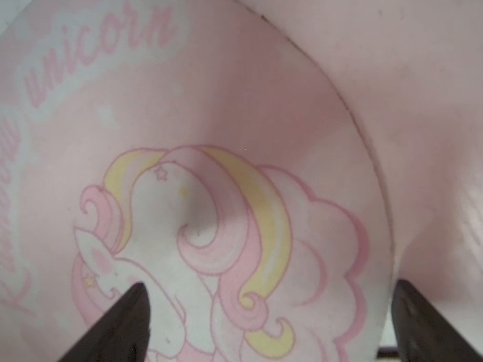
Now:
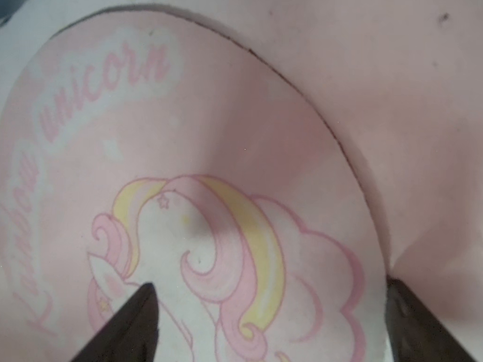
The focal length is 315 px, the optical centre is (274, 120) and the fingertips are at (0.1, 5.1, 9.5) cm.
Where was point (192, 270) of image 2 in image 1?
[190, 243]
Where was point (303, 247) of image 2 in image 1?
[311, 214]
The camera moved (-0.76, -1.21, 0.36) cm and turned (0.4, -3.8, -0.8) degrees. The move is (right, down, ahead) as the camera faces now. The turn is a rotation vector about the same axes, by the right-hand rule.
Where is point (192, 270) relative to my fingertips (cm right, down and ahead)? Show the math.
Same point in image 1: (190, 243)
Lens distortion: small, but non-square pixels can throw off triangulation
Depth by eye ≈ 11.8 cm
Right of the camera ≈ -3.0 cm
Down from the camera ≈ 5.2 cm
From the fingertips = (right, down, depth) - fingertips = (-3.0, 5.2, 11.8) - (0.1, 5.1, 9.5) = (-3.1, 0.1, 2.3) cm
If I closed now, would that point be between the fingertips? no
